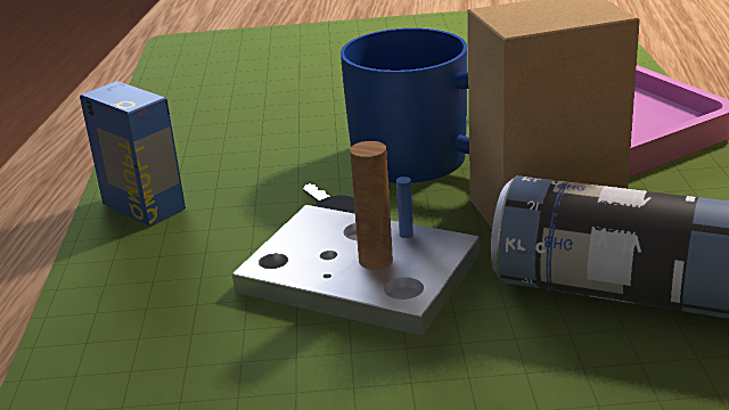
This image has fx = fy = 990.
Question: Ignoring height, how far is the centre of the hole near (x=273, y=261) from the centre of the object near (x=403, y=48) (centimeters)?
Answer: 15

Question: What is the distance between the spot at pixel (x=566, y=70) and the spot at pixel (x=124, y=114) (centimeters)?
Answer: 24

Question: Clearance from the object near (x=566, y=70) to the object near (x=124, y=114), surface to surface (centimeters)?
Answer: 17

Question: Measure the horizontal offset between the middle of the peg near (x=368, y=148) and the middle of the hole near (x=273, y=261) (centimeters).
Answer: 5

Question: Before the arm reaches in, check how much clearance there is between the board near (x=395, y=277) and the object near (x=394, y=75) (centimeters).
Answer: 6

